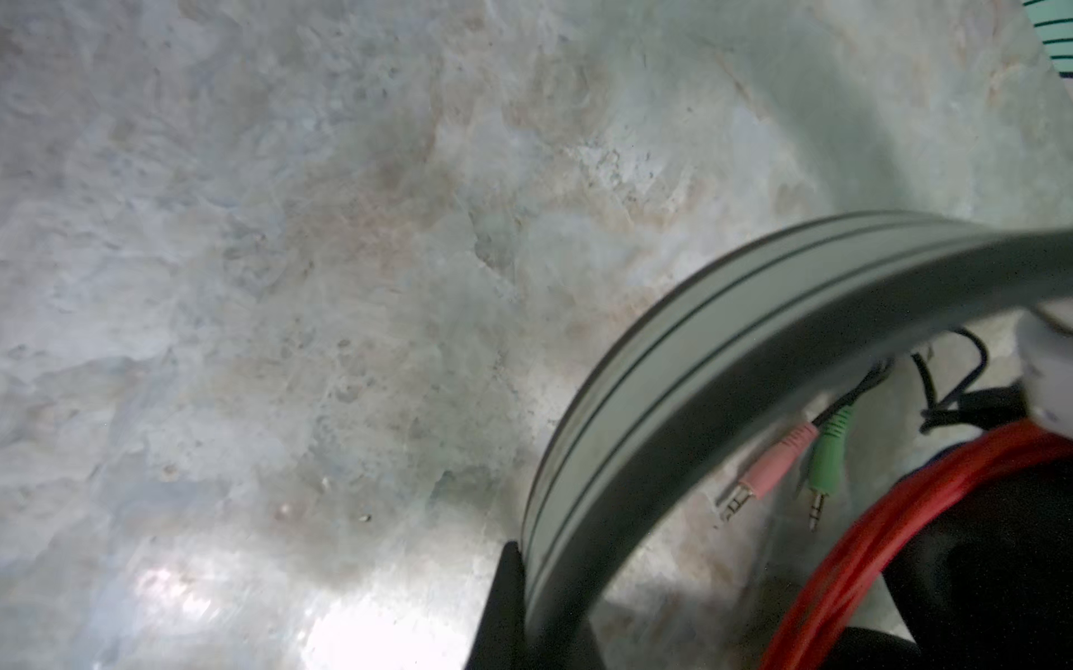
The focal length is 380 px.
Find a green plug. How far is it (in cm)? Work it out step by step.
Location: (829, 450)
Edge pixels: (813, 530), (836, 413)
Size in the image = sqrt((836 - 813)**2 + (530 - 413)**2) = 119 px
Actual size ~ 4.6 cm
Depth = focal length * actual size / size in the image = 380 * 4.6 / 119 = 14.7 cm
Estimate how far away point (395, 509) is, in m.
0.103
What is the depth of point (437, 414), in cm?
10.5
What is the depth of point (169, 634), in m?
0.089
